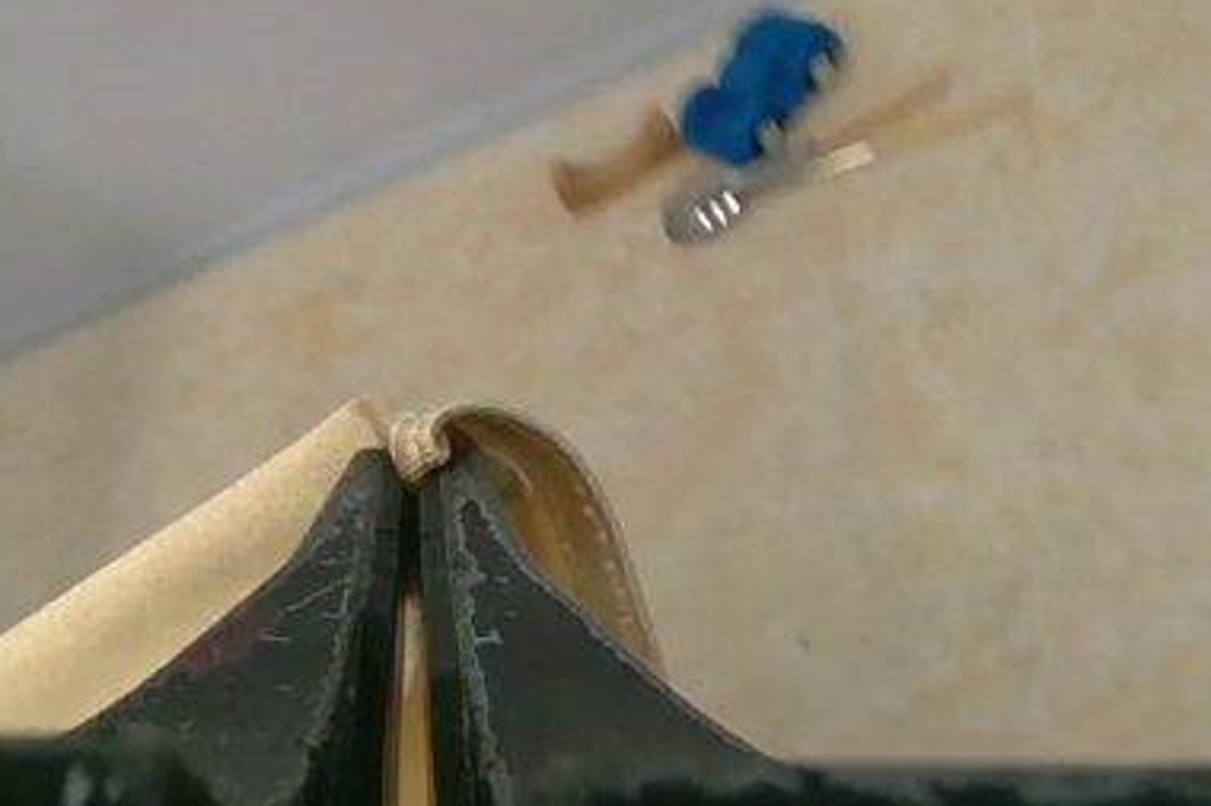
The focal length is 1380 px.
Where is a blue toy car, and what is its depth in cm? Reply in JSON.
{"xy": [785, 58], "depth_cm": 75.7}
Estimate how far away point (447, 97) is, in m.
0.927
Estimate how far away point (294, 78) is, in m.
0.918
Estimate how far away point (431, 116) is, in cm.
94.0
